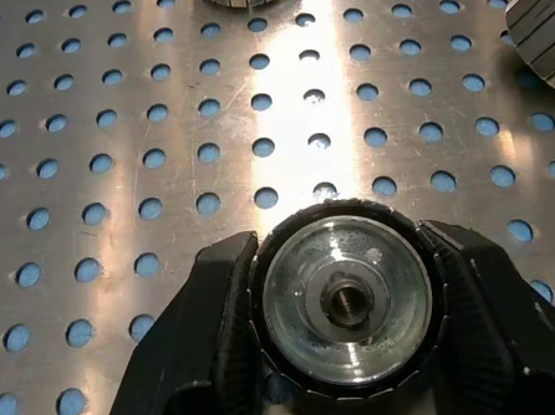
> Compute the depth of the roller @ (349, 301) in camera coordinates. Reply in plain English.
The roller @ (349, 301) sits about 0.095 m away.
> Tell me whether point (77, 162) is closer to the camera than point (382, 303).
No
> How far away does point (105, 215) sit from the point where this was shot? Reply in plain English.
0.127 m, roughly.
> Identify the one closer to the camera: point (199, 342) or point (130, 313). Reply in plain English.
Point (199, 342).
> Find the distance between point (69, 216) and the camera. Reply in plain English.
It's 0.127 m away.
> i need the depth for point (228, 144)
Reply in plain English.
Maybe 0.133 m.
